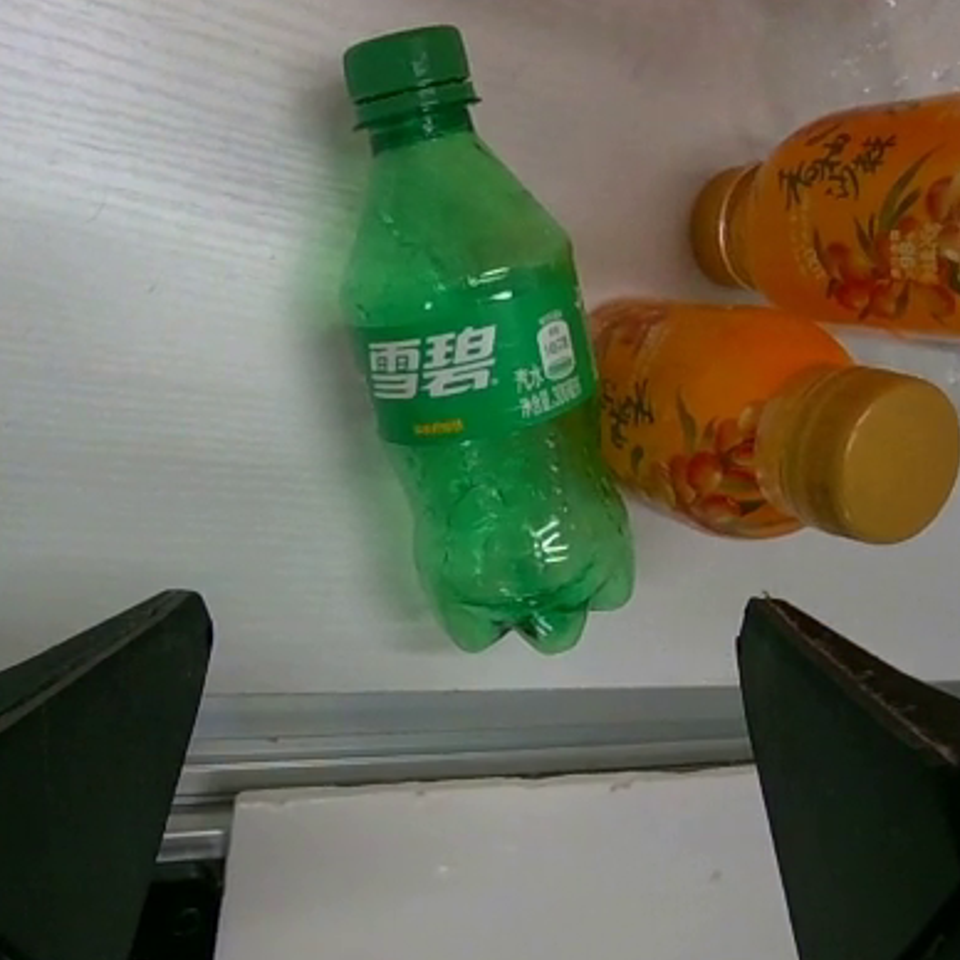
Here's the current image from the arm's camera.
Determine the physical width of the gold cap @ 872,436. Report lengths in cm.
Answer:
Roughly 4.5cm
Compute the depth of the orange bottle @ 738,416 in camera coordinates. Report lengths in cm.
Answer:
Roughly 23.4cm
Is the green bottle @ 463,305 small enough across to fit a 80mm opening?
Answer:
Yes
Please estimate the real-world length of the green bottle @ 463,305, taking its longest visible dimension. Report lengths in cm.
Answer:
Roughly 15.6cm
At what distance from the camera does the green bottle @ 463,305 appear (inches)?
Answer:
Roughly 8.9in
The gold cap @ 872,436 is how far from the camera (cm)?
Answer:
Roughly 21.1cm
